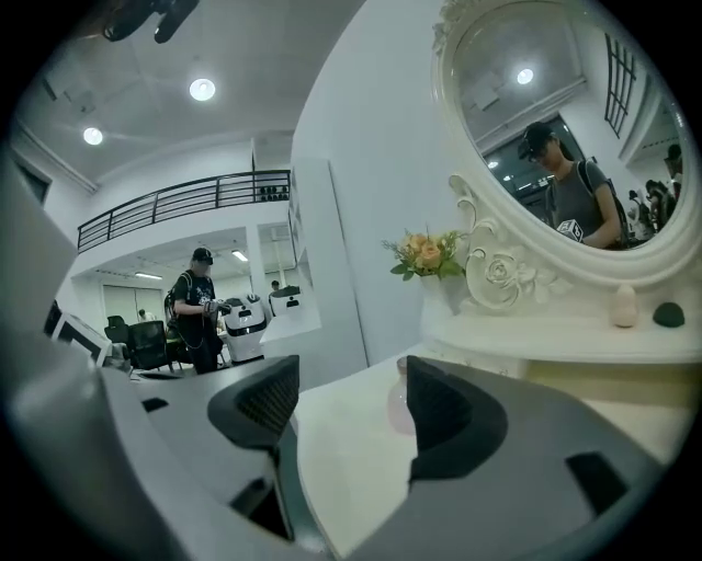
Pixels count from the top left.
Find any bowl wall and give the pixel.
not in frame
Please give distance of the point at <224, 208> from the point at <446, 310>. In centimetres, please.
381.7
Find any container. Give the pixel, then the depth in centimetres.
<397, 404>, 19.5 centimeters
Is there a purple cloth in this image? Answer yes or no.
no
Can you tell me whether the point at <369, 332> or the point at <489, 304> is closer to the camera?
point at <489, 304>
